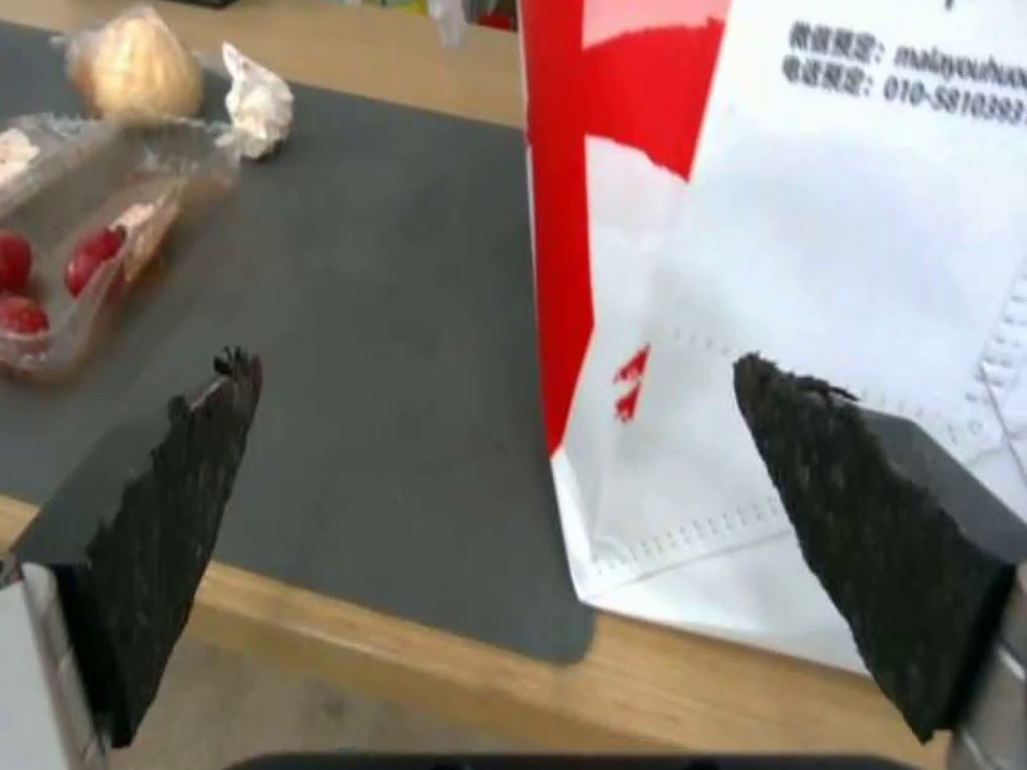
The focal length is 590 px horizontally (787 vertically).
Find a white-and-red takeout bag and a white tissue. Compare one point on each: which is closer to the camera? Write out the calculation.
White-and-red takeout bag: pixel (777, 131), depth ≈ 15.7 cm
White tissue: pixel (259, 103), depth ≈ 45.3 cm
Comparison: 15.7 < 45.3
Closer: white-and-red takeout bag
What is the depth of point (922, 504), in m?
0.081
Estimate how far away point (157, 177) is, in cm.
42.3
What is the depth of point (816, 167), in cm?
15.7
